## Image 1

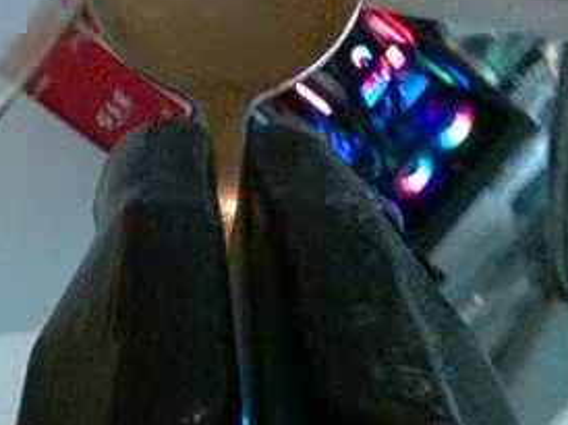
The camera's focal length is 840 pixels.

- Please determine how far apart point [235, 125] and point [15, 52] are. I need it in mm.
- 162 millimeters
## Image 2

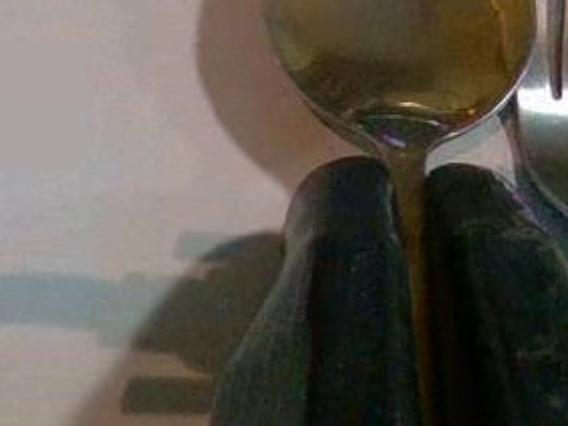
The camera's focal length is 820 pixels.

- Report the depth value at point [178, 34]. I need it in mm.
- 132 millimeters
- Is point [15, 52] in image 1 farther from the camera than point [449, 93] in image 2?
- yes
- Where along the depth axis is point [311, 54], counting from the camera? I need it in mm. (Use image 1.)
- 114 millimeters
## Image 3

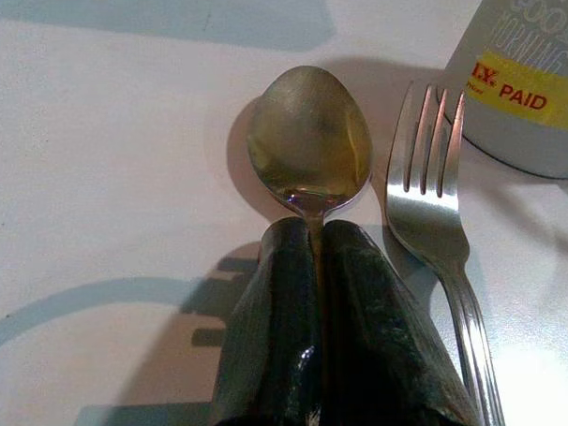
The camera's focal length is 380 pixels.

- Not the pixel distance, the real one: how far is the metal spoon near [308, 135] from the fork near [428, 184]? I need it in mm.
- 46 millimeters
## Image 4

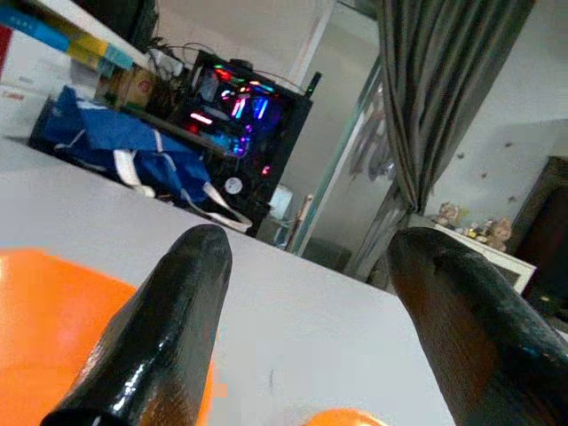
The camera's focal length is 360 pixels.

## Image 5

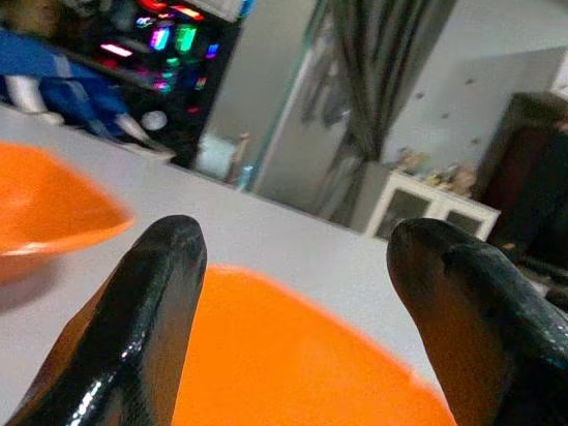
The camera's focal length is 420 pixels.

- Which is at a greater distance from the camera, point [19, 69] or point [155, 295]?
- point [19, 69]
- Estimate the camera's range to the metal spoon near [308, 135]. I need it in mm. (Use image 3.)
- 129 millimeters
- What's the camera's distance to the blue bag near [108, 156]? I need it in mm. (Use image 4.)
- 786 millimeters
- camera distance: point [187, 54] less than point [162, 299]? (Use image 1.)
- no
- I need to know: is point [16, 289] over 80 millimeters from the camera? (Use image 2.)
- yes
